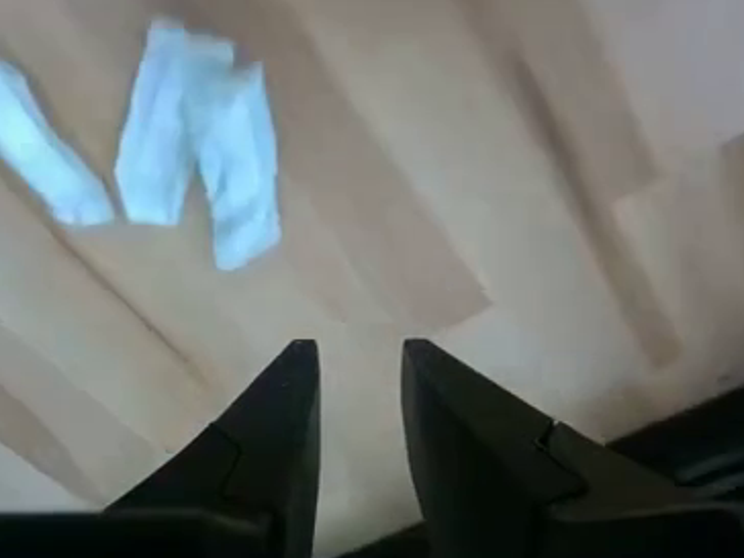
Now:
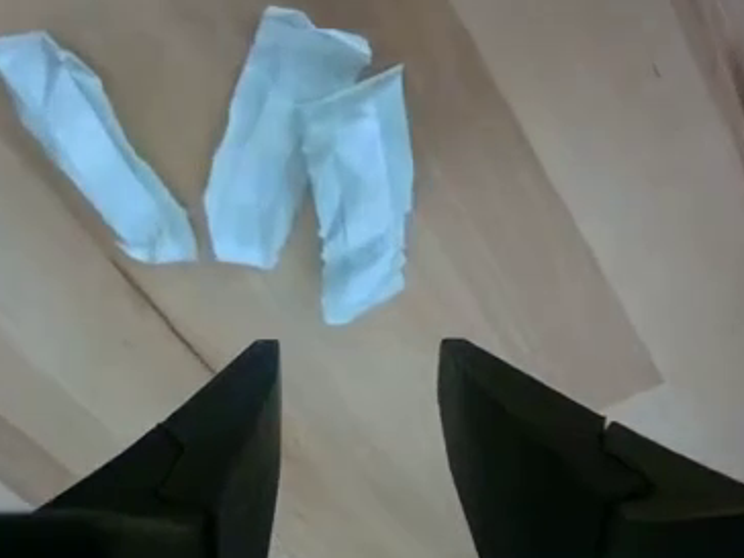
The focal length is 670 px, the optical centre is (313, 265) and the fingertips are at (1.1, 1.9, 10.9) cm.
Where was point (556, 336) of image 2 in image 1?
[402, 273]
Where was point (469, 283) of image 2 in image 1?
[332, 231]
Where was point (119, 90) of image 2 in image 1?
[41, 88]
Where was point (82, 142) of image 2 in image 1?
[14, 130]
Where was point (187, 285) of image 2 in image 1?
[107, 242]
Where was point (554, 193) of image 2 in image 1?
[388, 158]
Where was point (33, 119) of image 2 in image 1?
out of view
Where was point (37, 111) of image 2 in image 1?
out of view
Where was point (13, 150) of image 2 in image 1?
out of view
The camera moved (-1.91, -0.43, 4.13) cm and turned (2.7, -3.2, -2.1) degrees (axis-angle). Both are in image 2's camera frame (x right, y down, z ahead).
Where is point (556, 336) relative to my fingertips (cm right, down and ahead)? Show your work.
Match in image 1: (402, 273)
Lens distortion: small
Corrected for the turn = (402, 273) rotated by (-2.7, 3.2, 2.1) degrees = (440, 309)
Shift in x = 440 - 556 = -116 px
Pixels from centre = 440 - 313 = 127 px
Depth = (focal length * move right - pixels from centre * move ahead) / shift = (670 * (-1.91) - 127 * 4.13) / (-116) = (-1279.7 - 524.51) / (-116) = -1804.21 / (-116) = 15.6 cm
Right of the camera = (x - centre x) * depth / focal length = (556 - 313) * 15.6 / 670 = 5.7 cm
Down from the camera = (y - centre y) * depth / focal length = (336 - 265) * 15.6 / 670 = 1.7 cm
Offset = (right, down, depth) - fingertips = (5.7, 1.7, 15.6) - (1.1, 1.9, 10.9) = (4.6, -0.2, 4.7) cm
Would closing now pinch that exact spot? no
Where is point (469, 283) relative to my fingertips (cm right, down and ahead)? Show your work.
Match in image 1: (332, 231)
Lens distortion: small
Corrected for the turn = (332, 231) rotated by (-2.7, 3.2, 2.1) degrees = (370, 264)
Shift in x = 370 - 469 = -99 px
Pixels from centre = 370 - 313 = 57 px
Depth = (focal length * move right - pixels from centre * move ahead) / shift = (670 * (-1.91) - 57 * 4.13) / (-99) = (-1279.7 - 235.41) / (-99) = -1515.11 / (-99) = 15.3 cm
Right of the camera = (x - centre x) * depth / focal length = (469 - 313) * 15.3 / 670 = 3.6 cm
Down from the camera = (y - centre y) * depth / focal length = (283 - 265) * 15.3 / 670 = 0.4 cm
Offset = (right, down, depth) - fingertips = (3.6, 0.4, 15.3) - (1.1, 1.9, 10.9) = (2.5, -1.5, 4.4) cm
Would closing now pinch that exact spot? no
